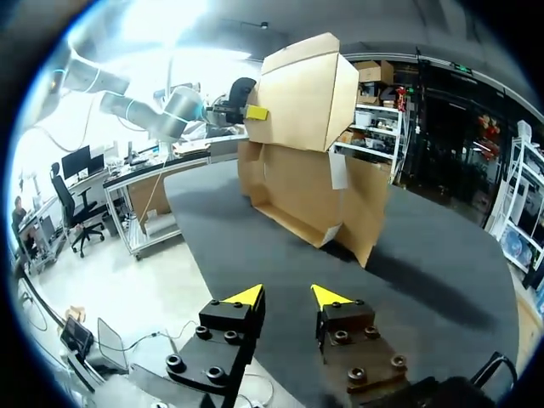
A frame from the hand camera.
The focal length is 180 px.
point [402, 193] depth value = 54.4 cm
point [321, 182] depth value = 27.1 cm
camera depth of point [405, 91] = 158.4 cm
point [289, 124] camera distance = 23.5 cm
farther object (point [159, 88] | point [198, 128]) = point [198, 128]
